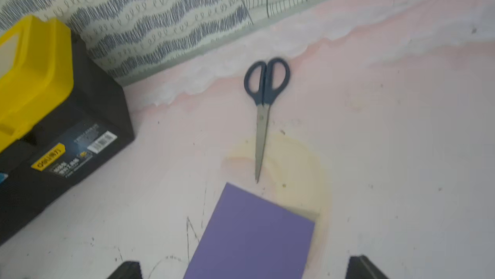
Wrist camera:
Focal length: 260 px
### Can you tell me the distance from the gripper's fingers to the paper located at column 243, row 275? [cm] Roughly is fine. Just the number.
20

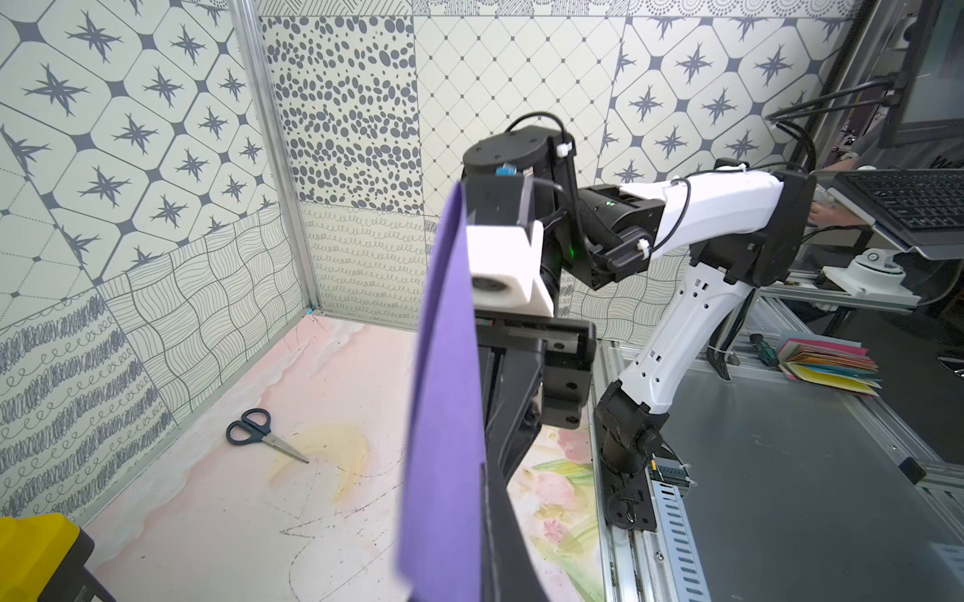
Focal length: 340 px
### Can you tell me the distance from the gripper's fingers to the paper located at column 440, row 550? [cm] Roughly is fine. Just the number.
3

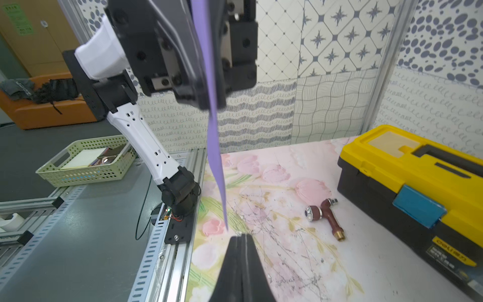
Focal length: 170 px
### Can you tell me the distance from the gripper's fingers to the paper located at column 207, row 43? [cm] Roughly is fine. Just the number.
10

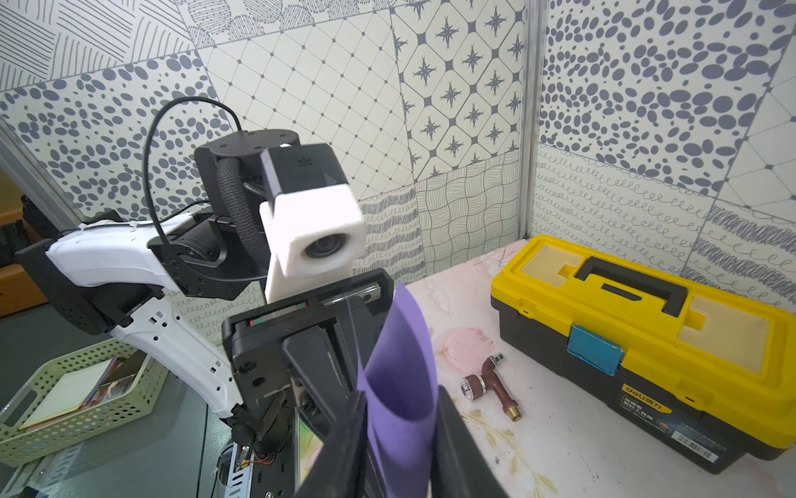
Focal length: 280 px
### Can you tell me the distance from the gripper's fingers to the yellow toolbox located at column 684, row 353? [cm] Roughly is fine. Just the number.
44

